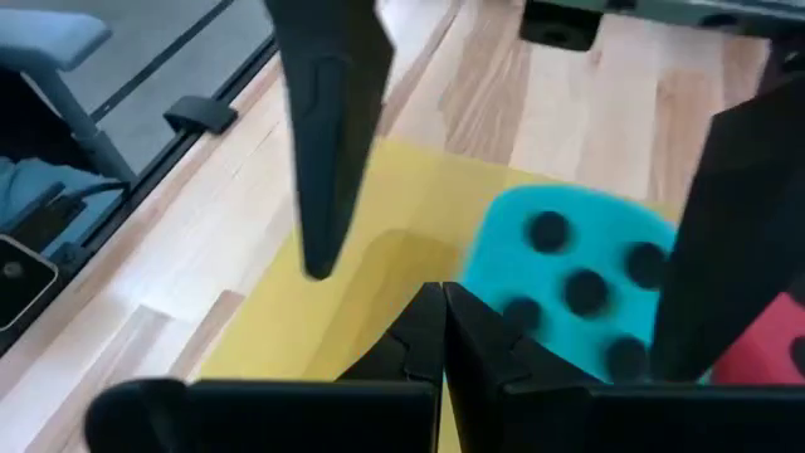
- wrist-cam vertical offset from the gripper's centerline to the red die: Down 2.2cm
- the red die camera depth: 11.8cm
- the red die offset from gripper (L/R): Right 9.4cm
